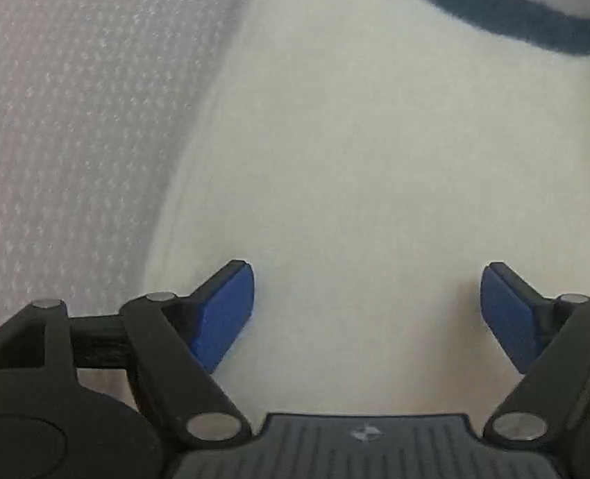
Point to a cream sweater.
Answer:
(439, 105)

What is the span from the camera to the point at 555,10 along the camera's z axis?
242 mm

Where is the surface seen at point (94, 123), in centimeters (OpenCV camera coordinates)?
(-8.1, -4.3, 19.3)

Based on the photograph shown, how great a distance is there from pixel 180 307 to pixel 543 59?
0.731 feet

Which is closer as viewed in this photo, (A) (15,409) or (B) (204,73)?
(A) (15,409)

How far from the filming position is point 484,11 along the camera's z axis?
0.781ft

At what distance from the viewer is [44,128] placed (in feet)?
0.615

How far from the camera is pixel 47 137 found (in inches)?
7.34

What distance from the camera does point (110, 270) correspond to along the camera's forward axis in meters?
0.175

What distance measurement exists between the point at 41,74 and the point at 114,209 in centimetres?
7.2

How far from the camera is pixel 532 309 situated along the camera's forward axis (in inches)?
4.26

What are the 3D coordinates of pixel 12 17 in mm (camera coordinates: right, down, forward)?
(-137, -96, 202)

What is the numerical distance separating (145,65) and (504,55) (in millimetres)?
172

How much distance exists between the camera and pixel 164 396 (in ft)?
0.247

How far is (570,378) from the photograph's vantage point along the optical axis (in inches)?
2.81

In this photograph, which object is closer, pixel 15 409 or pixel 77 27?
pixel 15 409

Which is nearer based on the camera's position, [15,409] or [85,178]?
[15,409]

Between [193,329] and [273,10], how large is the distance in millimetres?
158
